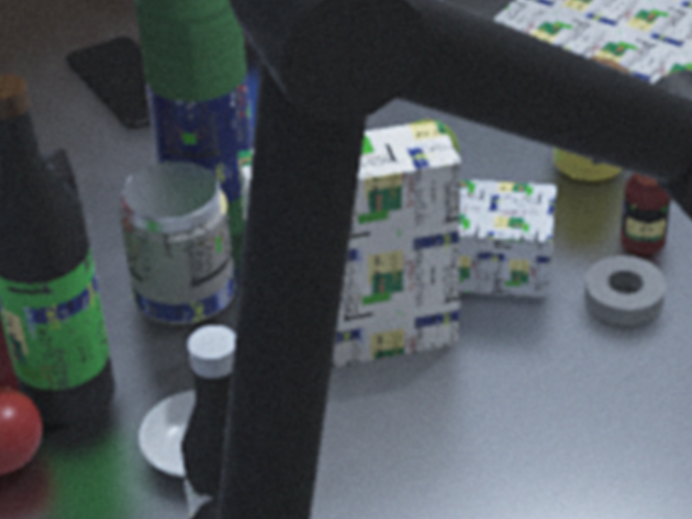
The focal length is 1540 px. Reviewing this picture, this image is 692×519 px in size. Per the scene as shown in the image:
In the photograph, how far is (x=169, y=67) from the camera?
1313 millimetres

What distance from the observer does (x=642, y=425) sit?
1.234 m

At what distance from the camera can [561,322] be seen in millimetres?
1330

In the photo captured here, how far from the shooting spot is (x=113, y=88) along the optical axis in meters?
1.614

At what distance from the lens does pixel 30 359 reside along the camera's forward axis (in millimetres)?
1220

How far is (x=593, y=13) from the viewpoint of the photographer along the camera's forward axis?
5.619 feet

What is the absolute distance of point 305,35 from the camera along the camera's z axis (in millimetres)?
680
